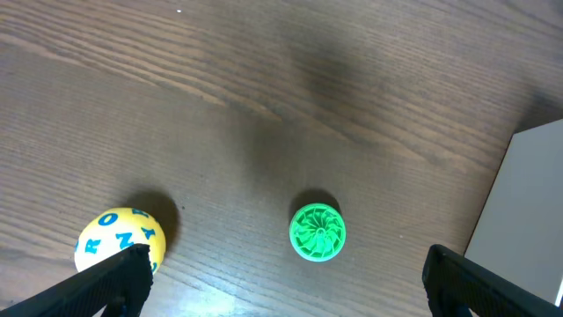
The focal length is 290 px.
**Question:** What's the distance from my viewpoint to the point at column 459, row 191?
A: 146 mm
B: 70 mm
C: 34 mm
D: 302 mm
**Answer:** D

**Question:** What's the distance from my viewpoint to the point at column 310, row 117?
A: 306 mm
B: 66 mm
C: 659 mm
D: 142 mm
**Answer:** A

**Question:** What's the distance from my viewpoint to the point at column 436, row 52?
A: 161 mm
B: 680 mm
C: 78 mm
D: 331 mm
**Answer:** D

